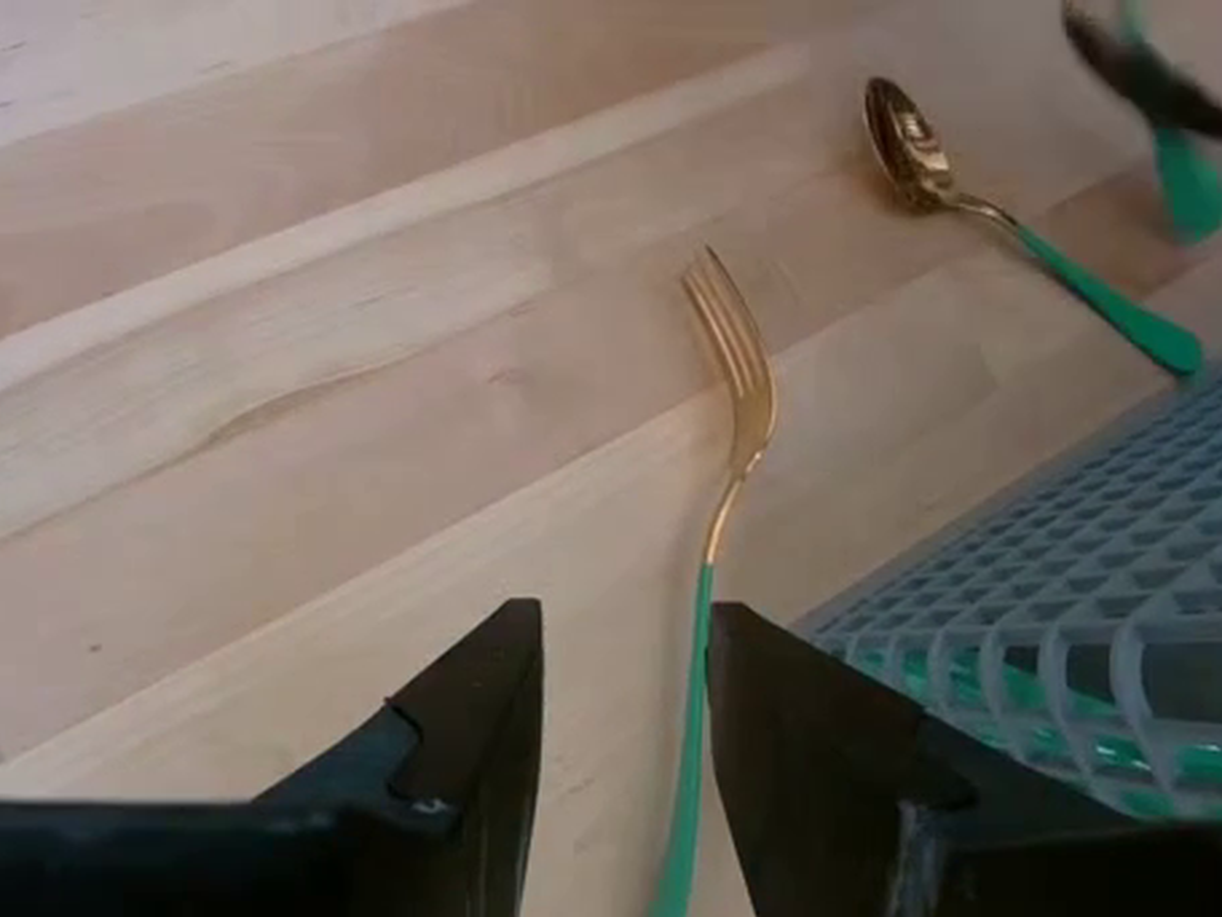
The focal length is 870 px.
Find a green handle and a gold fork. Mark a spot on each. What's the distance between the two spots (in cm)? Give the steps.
Green handle: pixel (1196, 191), depth ≈ 34.8 cm
Gold fork: pixel (732, 333), depth ≈ 27.3 cm
Offset across the image ≈ 22.0 cm
Depth offset = 34.8 - 27.3 = 7.5 cm
Distance = √(offset across the image² + depth offset²) = √(22.0² + 7.5²) = 23.2 cm
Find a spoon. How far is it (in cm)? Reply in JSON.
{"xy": [904, 138], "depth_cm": 29.0}
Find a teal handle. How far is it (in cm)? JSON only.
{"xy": [1148, 331], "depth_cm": 32.4}
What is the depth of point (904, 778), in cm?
6.2
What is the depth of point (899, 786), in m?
0.061
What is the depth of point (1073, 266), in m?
0.317
